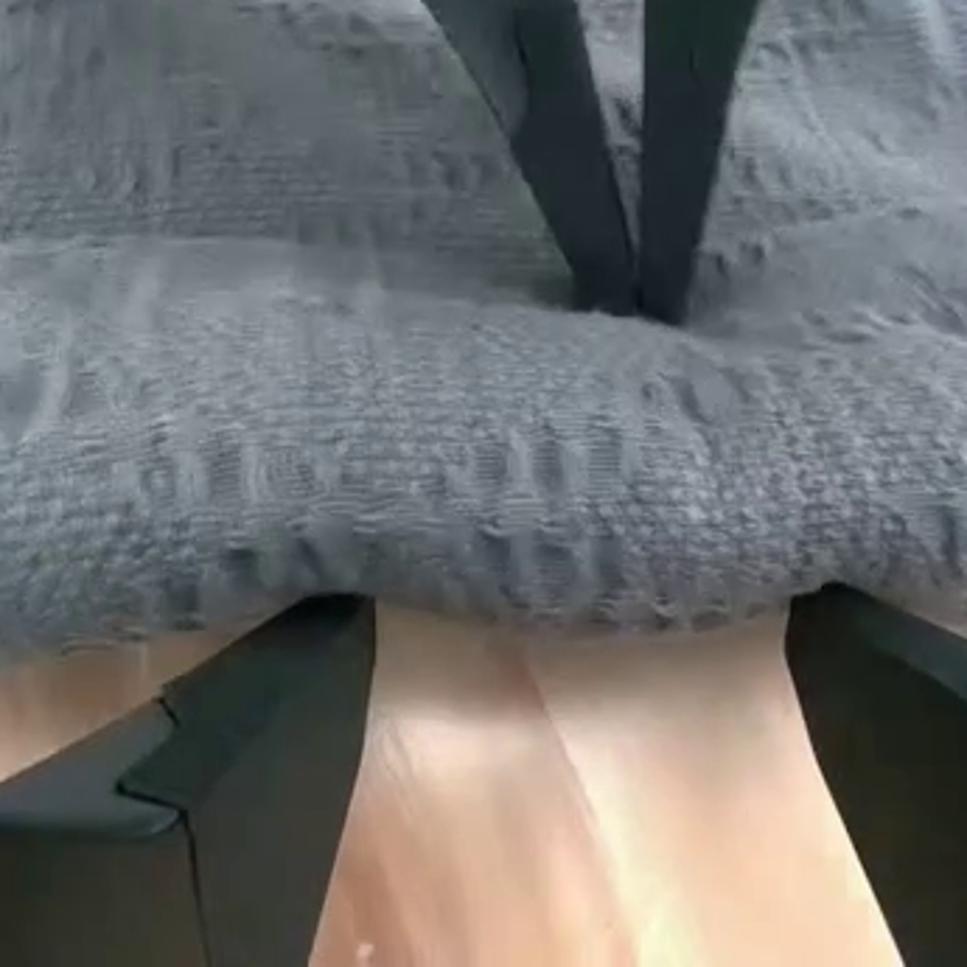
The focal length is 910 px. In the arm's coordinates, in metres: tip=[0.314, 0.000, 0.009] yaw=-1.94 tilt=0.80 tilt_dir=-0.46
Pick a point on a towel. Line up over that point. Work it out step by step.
Towel: pixel (458, 491)
Spot straight below the gripper: (601, 621)
Error right in the image ≈ -0.019 m
Error up in the image ≈ 0.007 m
Image right, in the arm's axes = (cos(yaw), sin(yaw)) = (cos(-1.94), sin(-1.94)) = (-0.361, -0.933)
Image up, in the arm's axes = (-sin(yaw), cos(yaw)) = (0.933, -0.361)
Move = error right × image right + error up × image up = -0.019 × (-0.361, -0.933) + 0.007 × (0.933, -0.361) = (0.013, 0.015) m
New position = tip + move = (0.314, 0.000) + (0.013, 0.015) = (0.327, 0.015) m
Distance to move = √(0.013² + 0.015²) = 0.01985 m
Lined up already (within 0.02 m)? 0.01985 < 0.02, so yes
